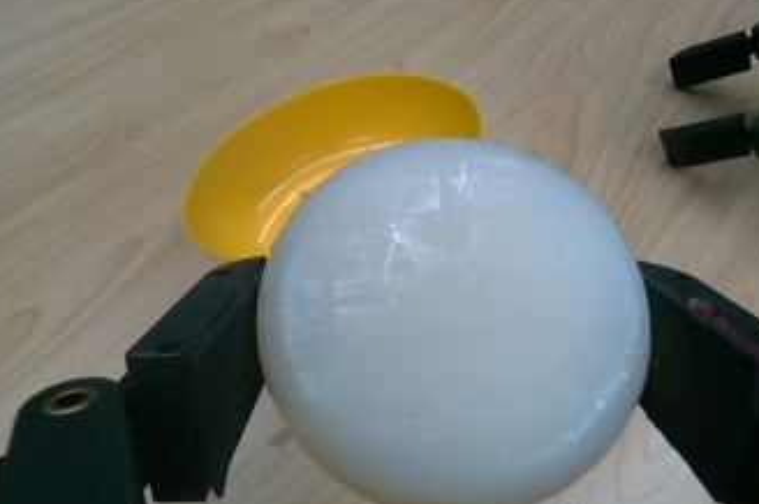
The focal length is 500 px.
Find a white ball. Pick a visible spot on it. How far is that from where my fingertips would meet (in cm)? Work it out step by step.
Where the fingertips would meet: at (436, 294), depth ≈ 11.4 cm
White ball: at (452, 310), depth ≈ 7.8 cm
Forward = object depth - fingertip depth = 7.8 - 11.4 = -3.6 cm
Right of the fingertips ≈ -0.1 cm
Down from the fingertips ≈ 0.0 cm
Straight-line distance = √(forward² + right² + down²) = √((-3.6)² + (-0.1)² + 0.0²) = 3.6 cm
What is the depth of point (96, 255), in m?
0.22
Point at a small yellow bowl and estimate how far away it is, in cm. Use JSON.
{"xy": [362, 114], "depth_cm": 22.0}
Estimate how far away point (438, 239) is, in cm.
8.1
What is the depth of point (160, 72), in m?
0.28
